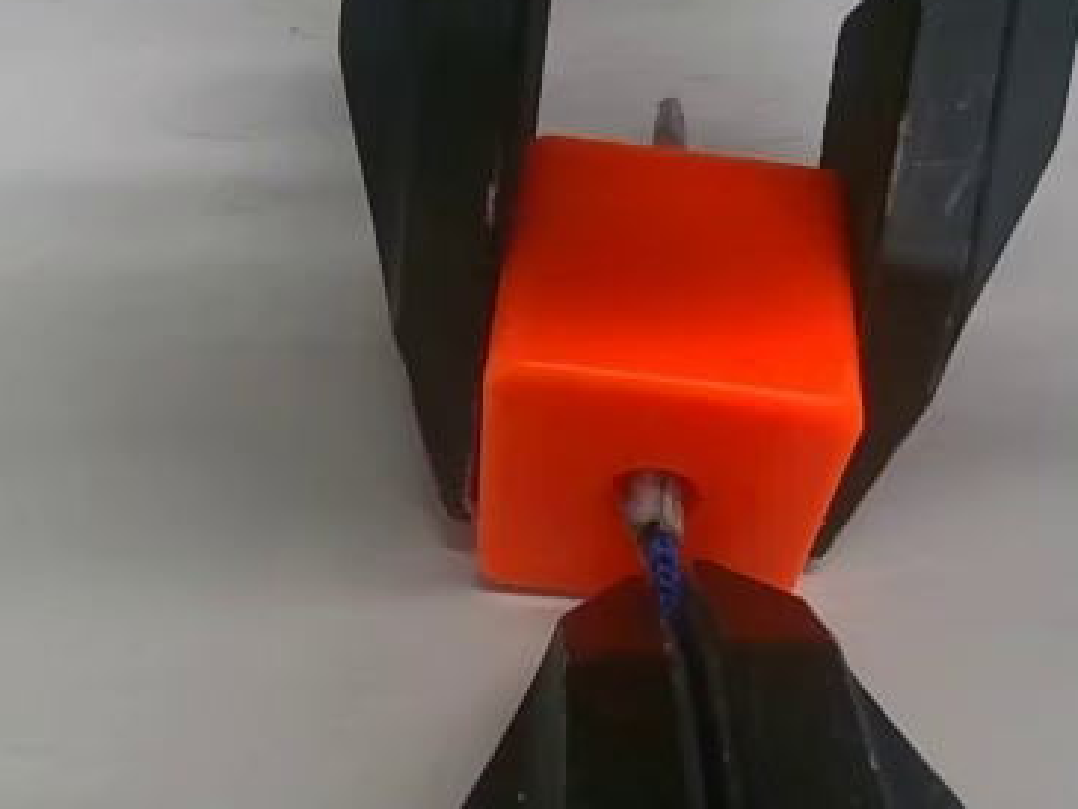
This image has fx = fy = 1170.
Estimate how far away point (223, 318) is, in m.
0.127
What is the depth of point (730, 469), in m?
0.089
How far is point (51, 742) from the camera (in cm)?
9.4
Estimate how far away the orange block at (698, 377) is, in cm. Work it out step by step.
Actual span ≈ 2.8 cm
Endpoints: (490, 357), (859, 394)
Span in pixels = sqrt((859 - 490)^2 + (394 - 357)^2) = 371 px
Depth = focal length * actual span / span in pixels = 1170 * 2.8 / 371 = 8.8 cm
